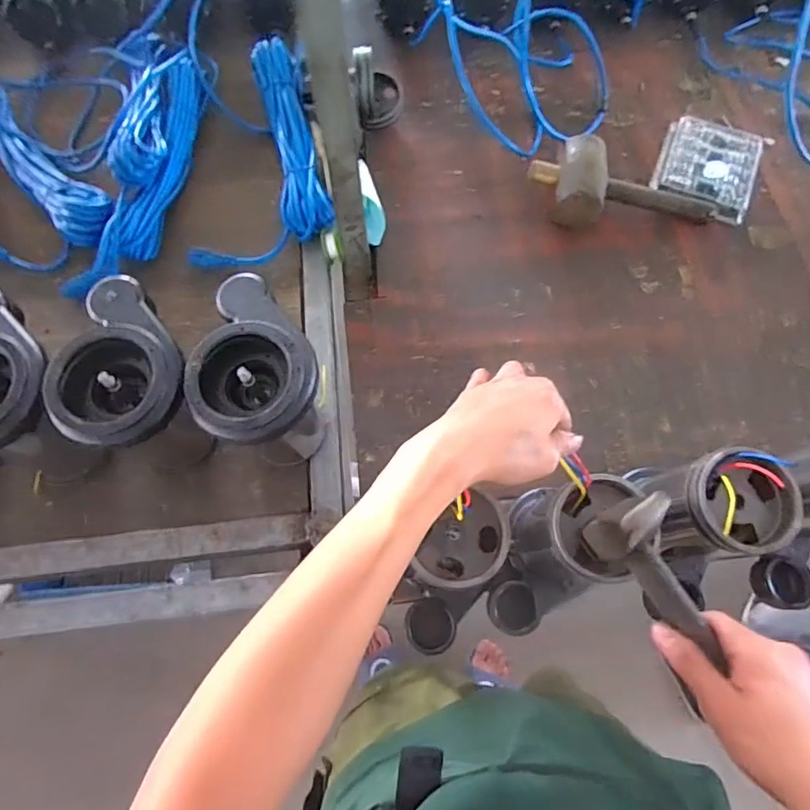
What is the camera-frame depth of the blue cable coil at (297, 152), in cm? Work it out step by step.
Edges: (262, 39), (312, 238)
True size across the view ≈ 30.6 cm
Size in the image = sqrt((312 - 262)^2 + (238 - 39)^2) = 205 px
Focal length ≈ 530 px
Depth = focal length * true size / size in the image = 530 * 30.6 / 205 = 79.1 cm
